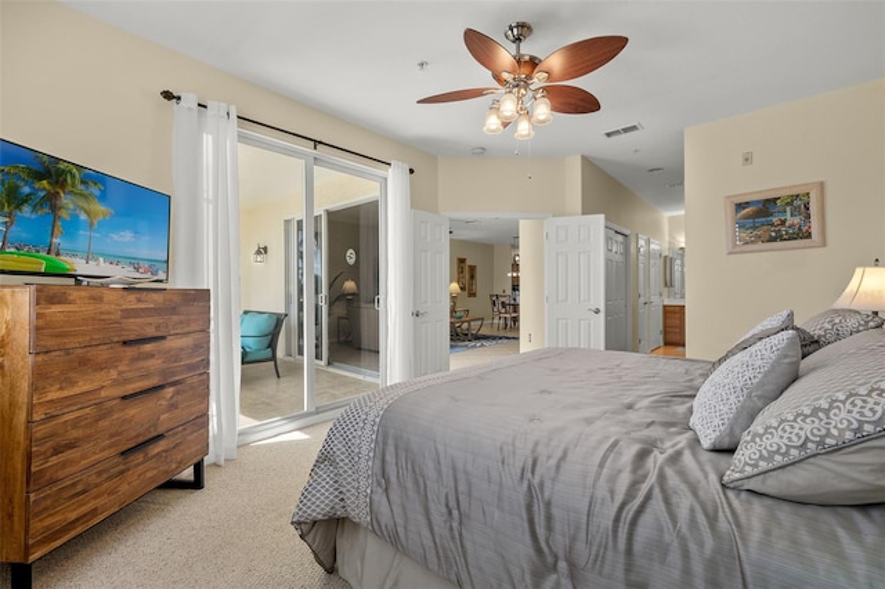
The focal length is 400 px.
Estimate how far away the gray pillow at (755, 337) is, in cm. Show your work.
Opposite edges: (713, 362), (794, 319)
Physical span ≈ 38.2 cm
Span in the image = √((794 − 713)² + (362 − 319)²) = 92 px
Distance from the camera = focal length × physical span ÷ span in the image = 400 × 38.2 ÷ 92 = 166.1 cm
